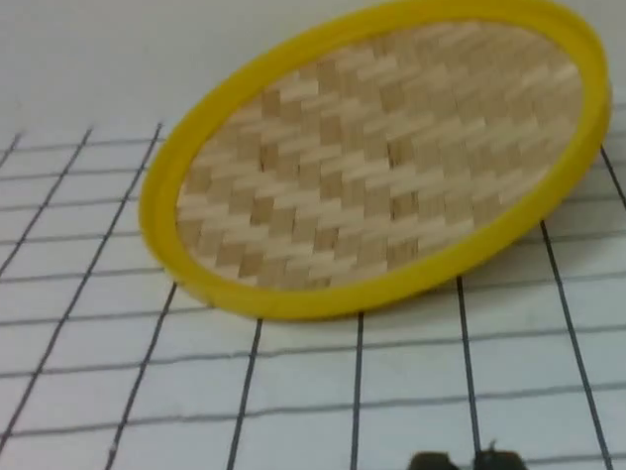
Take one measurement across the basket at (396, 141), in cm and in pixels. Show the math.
True size ≈ 24.9 cm
Edge pixels: (152, 251), (605, 60)
Size in pixels = √((605 - 152)² + (251 - 60)²) = 492 px
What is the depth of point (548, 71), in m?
0.486
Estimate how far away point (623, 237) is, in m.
0.461
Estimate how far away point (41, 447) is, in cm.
35.9
